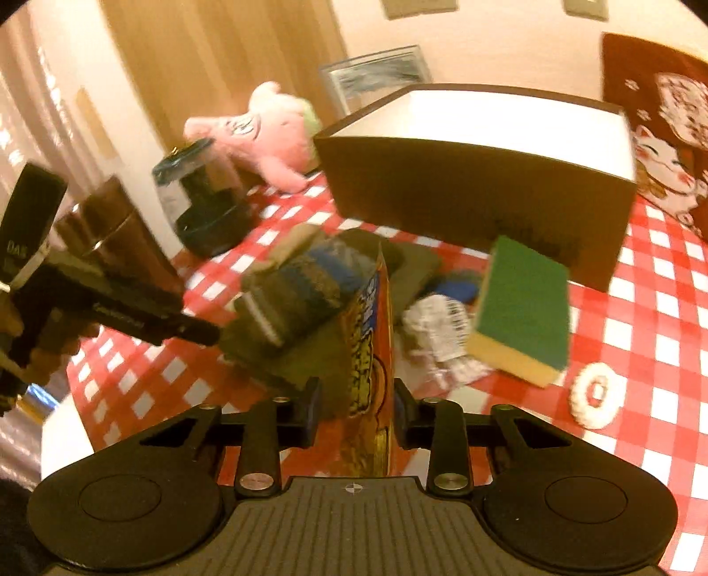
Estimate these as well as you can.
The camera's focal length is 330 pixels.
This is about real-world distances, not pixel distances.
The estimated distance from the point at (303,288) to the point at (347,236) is 8 centimeters.
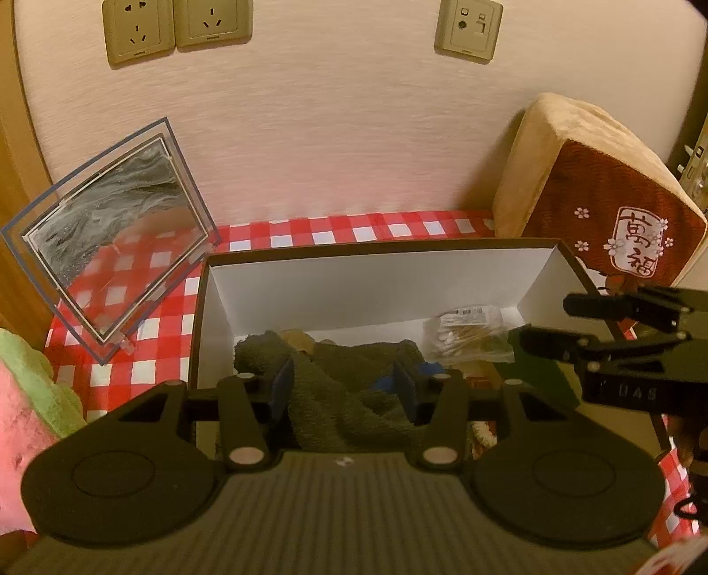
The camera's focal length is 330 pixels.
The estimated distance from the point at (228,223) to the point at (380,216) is 22 centimeters.
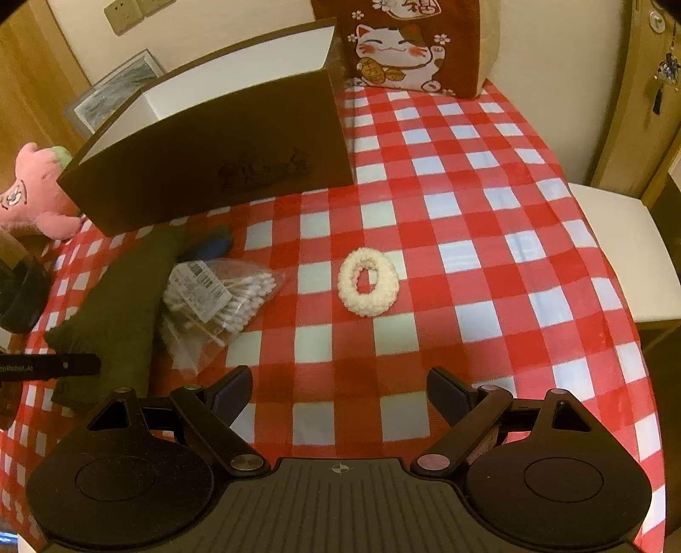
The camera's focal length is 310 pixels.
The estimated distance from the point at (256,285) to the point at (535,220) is 23 centimeters.
